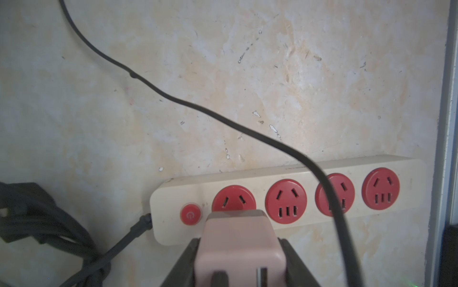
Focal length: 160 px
### What's the grasp width for the small red button (millimetres)?
16 mm.

### The small red button — depth (millimetres)?
127 mm.

